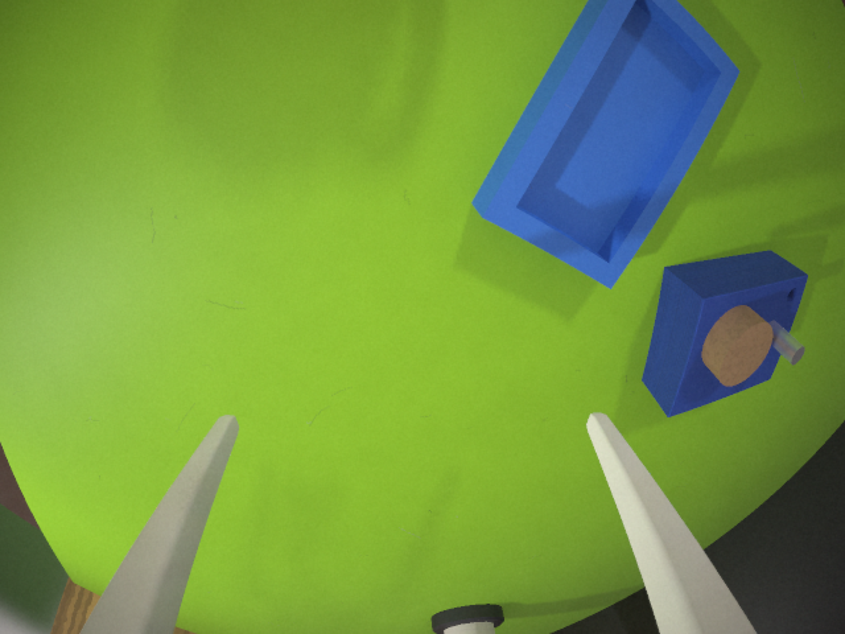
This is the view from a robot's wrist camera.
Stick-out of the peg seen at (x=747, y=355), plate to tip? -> 1.4 centimeters
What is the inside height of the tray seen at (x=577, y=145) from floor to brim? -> 1.0 centimeters
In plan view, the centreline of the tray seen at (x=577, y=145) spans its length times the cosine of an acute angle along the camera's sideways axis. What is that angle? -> 63°
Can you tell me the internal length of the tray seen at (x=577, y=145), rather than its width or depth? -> 8.8 centimeters
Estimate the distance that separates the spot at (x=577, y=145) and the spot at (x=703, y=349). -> 10.4 centimeters
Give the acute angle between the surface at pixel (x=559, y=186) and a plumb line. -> 90°
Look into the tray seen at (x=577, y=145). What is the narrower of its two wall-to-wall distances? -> 4.3 centimeters
